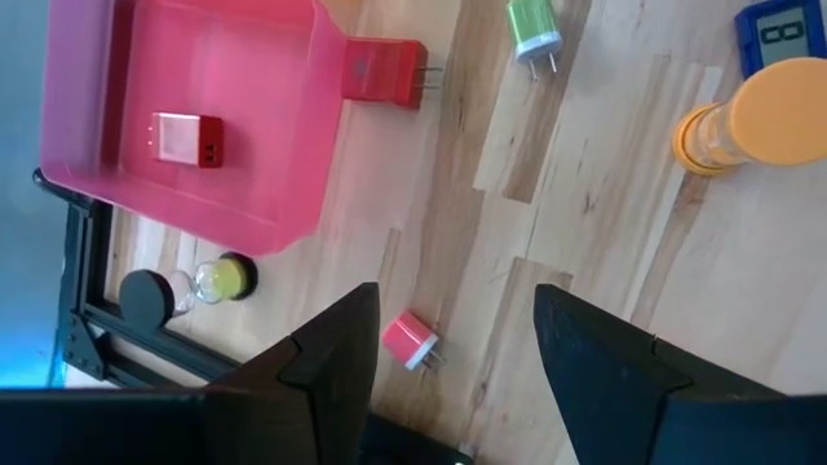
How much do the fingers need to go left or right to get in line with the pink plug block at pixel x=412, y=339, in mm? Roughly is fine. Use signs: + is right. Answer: -13
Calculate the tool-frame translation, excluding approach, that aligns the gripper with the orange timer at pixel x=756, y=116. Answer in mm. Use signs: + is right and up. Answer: [133, 43]
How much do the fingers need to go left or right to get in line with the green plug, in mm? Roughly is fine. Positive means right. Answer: 61
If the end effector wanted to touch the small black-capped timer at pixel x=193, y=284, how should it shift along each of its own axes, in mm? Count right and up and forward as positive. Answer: [-191, -96, 206]
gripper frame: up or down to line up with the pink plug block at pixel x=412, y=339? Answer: down
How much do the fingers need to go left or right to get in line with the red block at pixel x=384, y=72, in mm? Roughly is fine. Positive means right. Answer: -34
